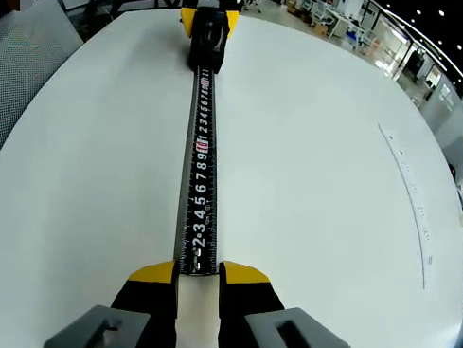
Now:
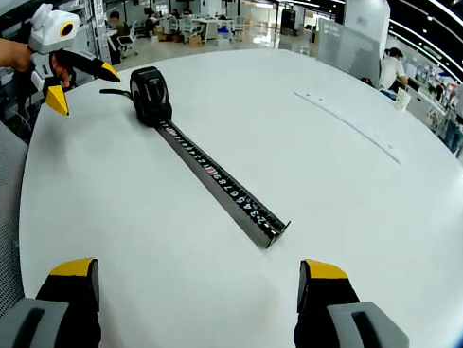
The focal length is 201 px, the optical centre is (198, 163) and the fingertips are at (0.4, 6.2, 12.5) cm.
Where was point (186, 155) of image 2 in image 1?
[194, 112]
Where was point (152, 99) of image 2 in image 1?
[203, 41]
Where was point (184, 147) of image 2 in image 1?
[200, 104]
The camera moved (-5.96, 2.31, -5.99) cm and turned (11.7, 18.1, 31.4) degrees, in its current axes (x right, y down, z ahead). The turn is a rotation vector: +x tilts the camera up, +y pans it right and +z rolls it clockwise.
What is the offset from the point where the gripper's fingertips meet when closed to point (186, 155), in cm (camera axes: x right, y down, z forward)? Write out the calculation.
Same point in image 1: (194, 112)
Lens distortion: small
Without the rotation = (194, 112) rotated by (-11.7, -18.1, -31.4) degrees = (115, 178)
Shift in x = 115 - 186 = -71 px
Pixels from centre = 115 - 198 = -83 px
Depth = (focal length * move right - pixels from centre * move ahead) / shift = (201 * (-5.96) - (-83) * (-5.99)) / (-71) = (-1197.96 - 497.17) / (-71) = -1695.13 / (-71) = 23.9 cm
Right of the camera ≈ -1.5 cm
Down from the camera ≈ -1.1 cm
From the fingertips = (right, down, depth) - fingertips = (-1.5, -1.1, 23.9) - (0.4, 6.2, 12.5) = (-1.9, -7.3, 11.4) cm
Between the fingers? no
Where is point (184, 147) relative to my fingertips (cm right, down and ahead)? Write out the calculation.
Same point in image 1: (200, 104)
Lens distortion: small
Without the rotation = (200, 104) rotated by (-11.7, -18.1, -31.4) degrees = (117, 168)
Shift in x = 117 - 184 = -67 px
Pixels from centre = 117 - 198 = -81 px
Depth = (focal length * move right - pixels from centre * move ahead) / shift = (201 * (-5.96) - (-81) * (-5.99)) / (-67) = (-1197.96 - 485.19) / (-67) = -1683.15 / (-67) = 25.1 cm
Right of the camera ≈ -1.9 cm
Down from the camera ≈ -2.1 cm
From the fingertips = (right, down, depth) - fingertips = (-1.9, -2.1, 25.1) - (0.4, 6.2, 12.5) = (-2.3, -8.3, 12.6) cm
Between the fingers? no
